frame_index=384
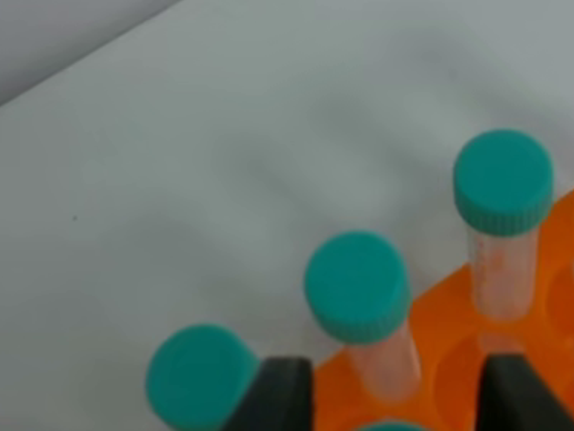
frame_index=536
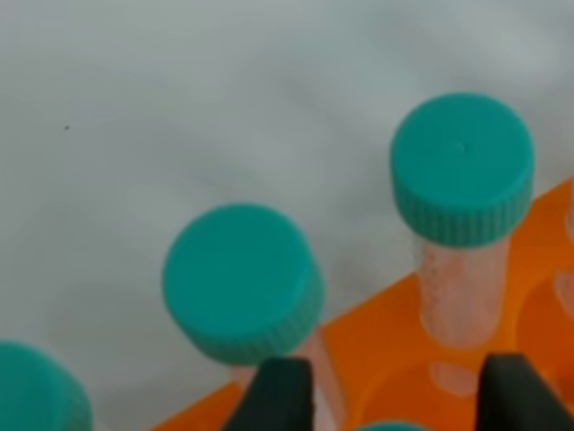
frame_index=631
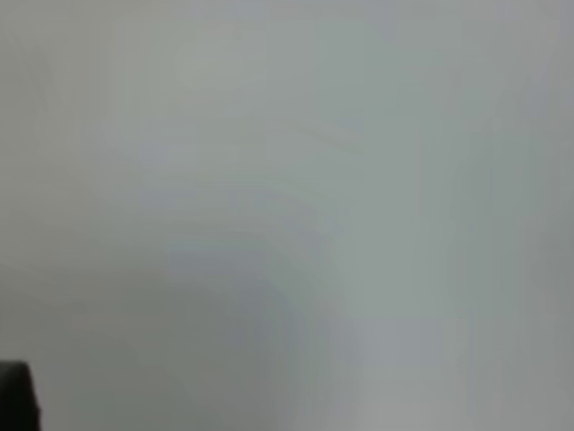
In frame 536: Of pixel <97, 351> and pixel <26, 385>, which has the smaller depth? Pixel <26, 385>, I think.
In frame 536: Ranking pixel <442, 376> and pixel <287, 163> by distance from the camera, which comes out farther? It would be pixel <287, 163>.
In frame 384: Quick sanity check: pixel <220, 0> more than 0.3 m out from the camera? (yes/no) yes
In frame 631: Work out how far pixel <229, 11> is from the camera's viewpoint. I'd say 0.321 m.
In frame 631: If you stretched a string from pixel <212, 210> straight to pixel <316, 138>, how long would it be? Estimated: 0.043 m.
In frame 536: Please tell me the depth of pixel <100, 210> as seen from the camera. About 0.292 m from the camera.
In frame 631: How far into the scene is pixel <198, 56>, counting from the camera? About 0.319 m from the camera.
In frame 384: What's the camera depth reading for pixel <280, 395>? Somewhere near 0.106 m.
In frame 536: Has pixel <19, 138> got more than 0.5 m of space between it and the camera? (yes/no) no
